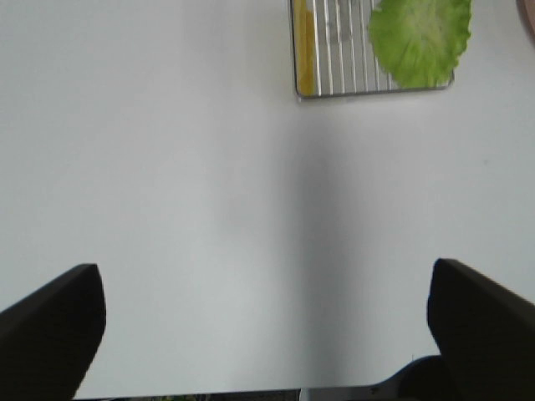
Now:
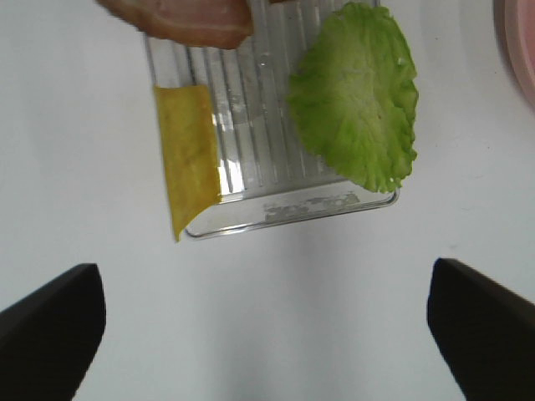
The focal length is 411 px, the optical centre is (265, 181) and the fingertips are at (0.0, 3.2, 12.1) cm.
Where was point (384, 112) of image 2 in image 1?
[445, 21]
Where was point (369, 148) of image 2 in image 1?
[429, 59]
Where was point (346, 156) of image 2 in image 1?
[410, 71]
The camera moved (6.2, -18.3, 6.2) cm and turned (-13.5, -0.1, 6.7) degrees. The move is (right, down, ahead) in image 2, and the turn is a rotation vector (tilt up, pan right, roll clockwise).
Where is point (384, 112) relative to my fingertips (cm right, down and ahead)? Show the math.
In image 1: (445, 21)
Lens distortion: small
Without the rotation = (445, 21) rotated by (13.5, 0.1, -6.7) degrees = (443, -129)
Disparity in y = -129 - 112 = -241 px
Pixels from centre = -129 - 181 = -310 px
Depth = (focal length * move down - pixels from centre * move ahead) / disparity = (411 * (-18.3) - (-310) * 6.2) / (-241) = (-7521.3 - (-1922)) / (-241) = -5599.3 / (-241) = 23.2 cm
Right of the camera = (x - centre x) * depth / focal length = (384 - 265) * 23.2 / 411 = 6.7 cm
Down from the camera = (y - centre y) * depth / focal length = (112 - 181) * 23.2 / 411 = -3.9 cm
Offset = (right, down, depth) - fingertips = (6.7, -3.9, 23.2) - (0.0, 3.2, 12.1) = (6.7, -7.1, 11.1) cm
Between the fingers? no
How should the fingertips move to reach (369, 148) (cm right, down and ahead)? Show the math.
In image 1: (429, 59)
Lens distortion: small
Without the rotation = (429, 59) rotated by (13.5, 0.1, -6.7) degrees = (425, -78)
Disparity in y = -78 - 148 = -226 px
Pixels from centre = -78 - 181 = -259 px
Depth = (focal length * move down - pixels from centre * move ahead) / disparity = (411 * (-18.3) - (-259) * 6.2) / (-226) = (-7521.3 - (-1605.8)) / (-226) = -5915.5 / (-226) = 26.2 cm
Right of the camera = (x - centre x) * depth / focal length = (369 - 265) * 26.2 / 411 = 6.6 cm
Down from the camera = (y - centre y) * depth / focal length = (148 - 181) * 26.2 / 411 = -2.1 cm
Offset = (right, down, depth) - fingertips = (6.6, -2.1, 26.2) - (0.0, 3.2, 12.1) = (6.6, -5.3, 14.1) cm
Between the fingers? no
